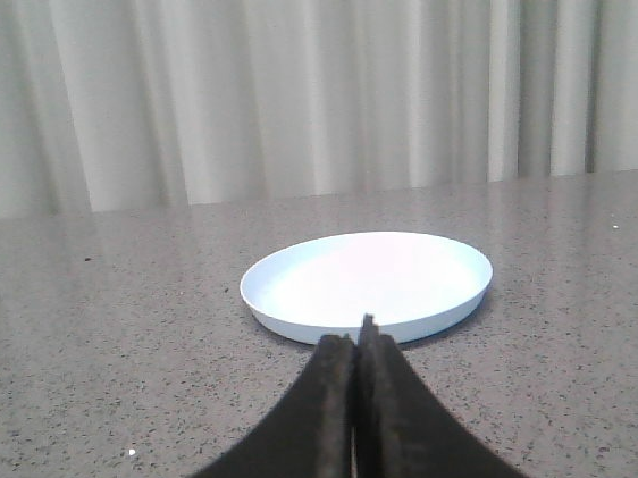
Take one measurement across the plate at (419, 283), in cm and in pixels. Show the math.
True span ≈ 17.5 cm
Edge pixels: (241, 289), (487, 285)
Apparent span = √((487 − 241)² + (289 − 285)²) = 246 px
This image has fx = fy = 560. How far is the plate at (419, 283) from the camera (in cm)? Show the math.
Distance from the camera = focal length × true span / apparent span = 560 × 17.5 / 246 = 39.8 cm
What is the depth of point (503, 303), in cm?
39.3
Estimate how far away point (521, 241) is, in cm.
51.5
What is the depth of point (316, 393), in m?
0.091
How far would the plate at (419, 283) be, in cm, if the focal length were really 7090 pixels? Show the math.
Distance from the camera = focal length × true span / apparent span = 7090 × 17.5 / 246 = 504.4 cm
